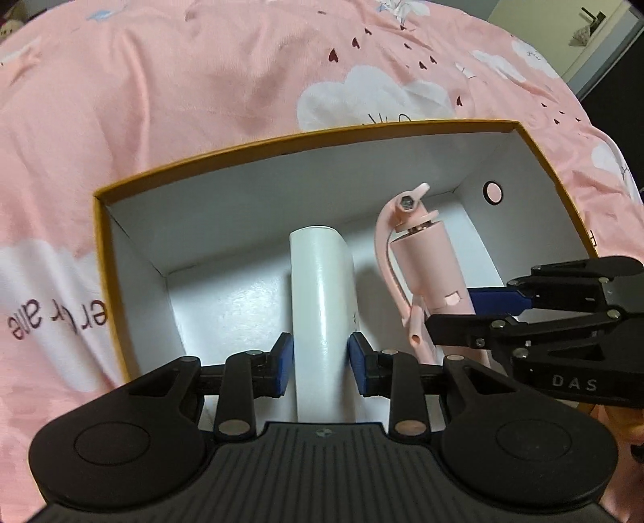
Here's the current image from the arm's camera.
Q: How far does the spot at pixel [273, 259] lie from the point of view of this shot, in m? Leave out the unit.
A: 0.230
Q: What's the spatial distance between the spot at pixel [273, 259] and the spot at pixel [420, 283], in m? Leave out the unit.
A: 0.116
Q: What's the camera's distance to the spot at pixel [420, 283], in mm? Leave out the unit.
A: 162
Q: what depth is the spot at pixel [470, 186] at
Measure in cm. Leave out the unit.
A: 26.8
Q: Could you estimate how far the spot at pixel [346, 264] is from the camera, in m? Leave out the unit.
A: 0.175
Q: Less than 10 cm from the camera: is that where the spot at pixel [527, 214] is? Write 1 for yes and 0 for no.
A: 0
